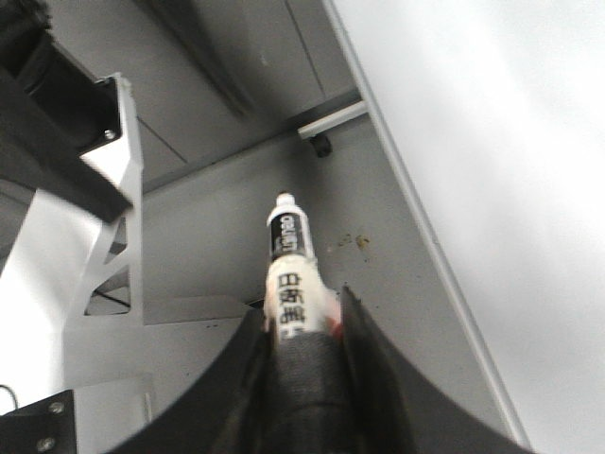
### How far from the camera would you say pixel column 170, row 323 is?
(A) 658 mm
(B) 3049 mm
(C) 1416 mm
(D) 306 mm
A

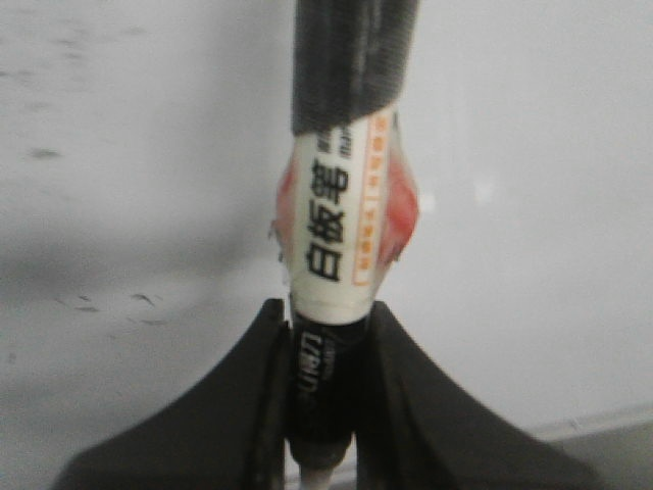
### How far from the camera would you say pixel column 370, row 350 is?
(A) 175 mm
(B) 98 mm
B

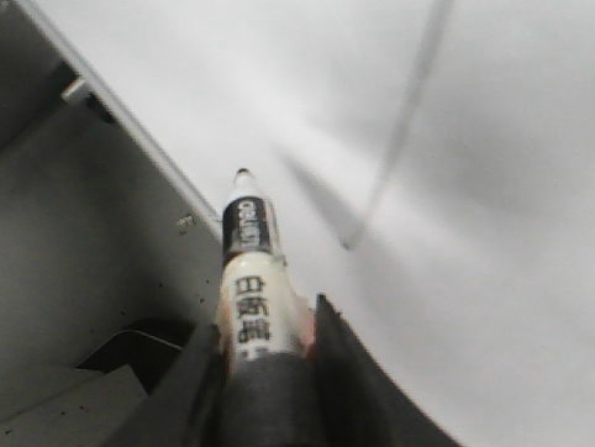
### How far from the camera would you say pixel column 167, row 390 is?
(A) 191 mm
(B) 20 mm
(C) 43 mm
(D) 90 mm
D

